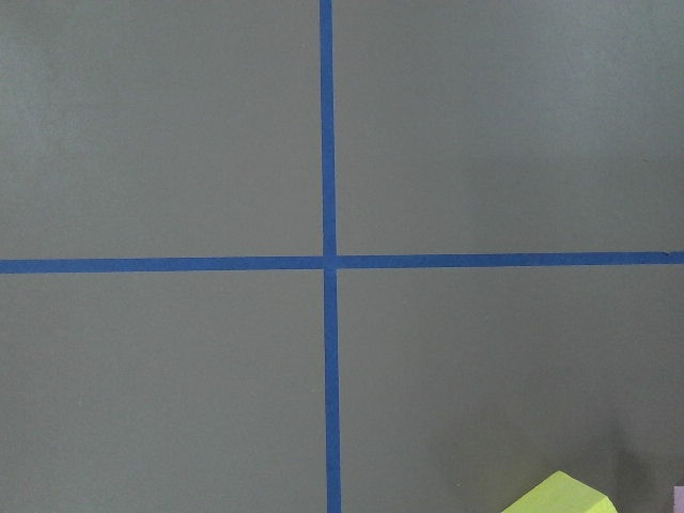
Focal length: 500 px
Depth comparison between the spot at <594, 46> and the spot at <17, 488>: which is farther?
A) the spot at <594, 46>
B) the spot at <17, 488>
A)
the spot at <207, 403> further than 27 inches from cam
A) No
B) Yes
A)
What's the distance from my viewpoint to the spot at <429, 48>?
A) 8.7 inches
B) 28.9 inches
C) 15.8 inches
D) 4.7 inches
C)
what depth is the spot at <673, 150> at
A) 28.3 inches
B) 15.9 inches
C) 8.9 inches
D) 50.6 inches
B)
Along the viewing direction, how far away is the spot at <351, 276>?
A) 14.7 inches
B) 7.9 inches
A)
